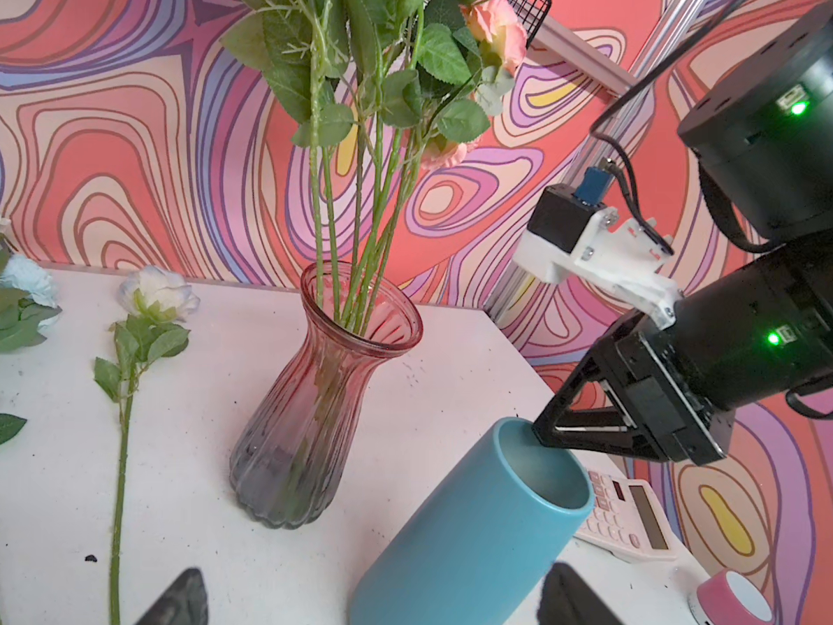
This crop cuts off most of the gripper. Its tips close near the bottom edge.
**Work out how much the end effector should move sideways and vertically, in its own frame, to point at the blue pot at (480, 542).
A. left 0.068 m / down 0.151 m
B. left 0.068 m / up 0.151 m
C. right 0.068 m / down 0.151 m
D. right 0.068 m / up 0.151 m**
C

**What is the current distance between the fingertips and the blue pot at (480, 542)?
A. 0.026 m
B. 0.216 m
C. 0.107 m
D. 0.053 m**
B

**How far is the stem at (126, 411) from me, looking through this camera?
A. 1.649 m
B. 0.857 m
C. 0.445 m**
C

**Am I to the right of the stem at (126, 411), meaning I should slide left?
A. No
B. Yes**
B

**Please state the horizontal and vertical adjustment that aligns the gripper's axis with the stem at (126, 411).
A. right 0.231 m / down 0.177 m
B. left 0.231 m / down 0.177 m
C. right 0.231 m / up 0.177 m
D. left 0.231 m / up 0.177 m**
B

